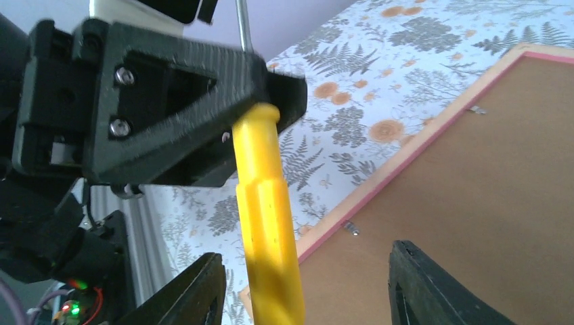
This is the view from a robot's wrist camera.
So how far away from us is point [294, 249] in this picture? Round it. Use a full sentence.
Relative to the camera, point [294, 249] sits at a depth of 4 in.

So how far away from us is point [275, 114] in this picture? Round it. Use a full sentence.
Relative to the camera, point [275, 114] sits at a depth of 4 in.

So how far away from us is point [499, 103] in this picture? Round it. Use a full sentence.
Relative to the camera, point [499, 103] sits at a depth of 12 in.

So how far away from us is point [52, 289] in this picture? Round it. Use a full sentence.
Relative to the camera, point [52, 289] sits at a depth of 16 in.

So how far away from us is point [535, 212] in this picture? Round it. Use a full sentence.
Relative to the camera, point [535, 212] sits at a depth of 9 in.

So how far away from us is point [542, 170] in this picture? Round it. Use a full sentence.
Relative to the camera, point [542, 170] sits at a depth of 10 in.

